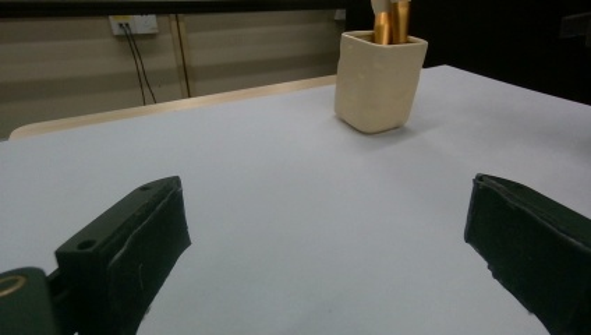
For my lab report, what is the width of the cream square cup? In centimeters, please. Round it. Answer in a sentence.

The cream square cup is approximately 10 cm in width.

